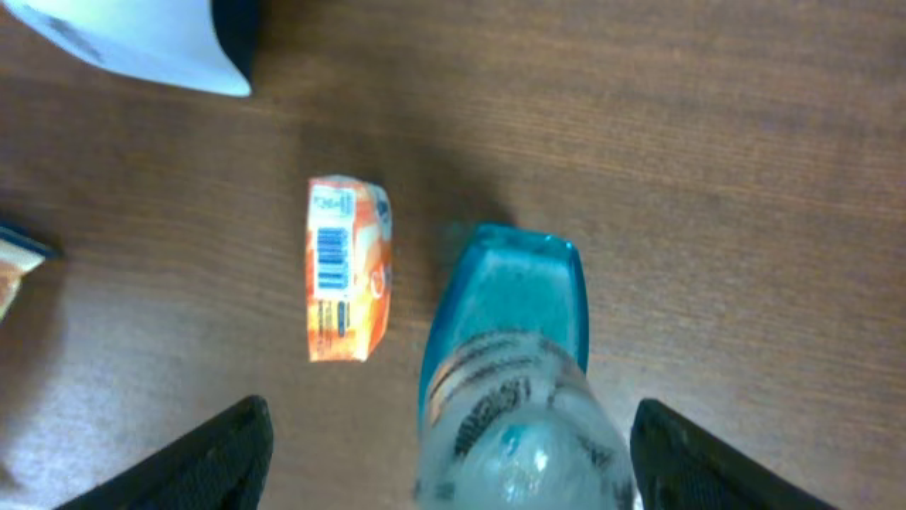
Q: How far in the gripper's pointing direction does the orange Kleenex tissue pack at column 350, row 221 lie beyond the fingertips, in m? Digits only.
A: 0.101
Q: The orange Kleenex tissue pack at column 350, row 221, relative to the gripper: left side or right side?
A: left
